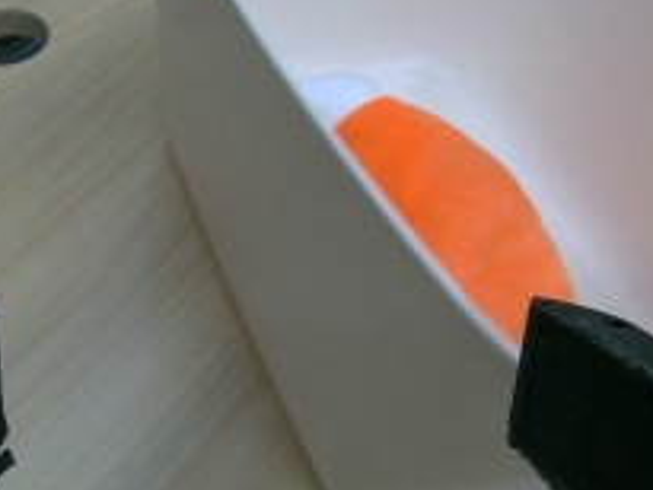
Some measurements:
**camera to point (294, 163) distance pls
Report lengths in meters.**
Somewhere near 0.170 meters.

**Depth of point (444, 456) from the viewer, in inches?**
6.3 inches.

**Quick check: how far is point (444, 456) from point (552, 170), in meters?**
About 0.218 meters, straight-line.

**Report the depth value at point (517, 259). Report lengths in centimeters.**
Estimated at 25.1 centimeters.

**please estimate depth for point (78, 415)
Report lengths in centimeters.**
It's about 24.5 centimeters away.

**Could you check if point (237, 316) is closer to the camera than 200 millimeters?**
no

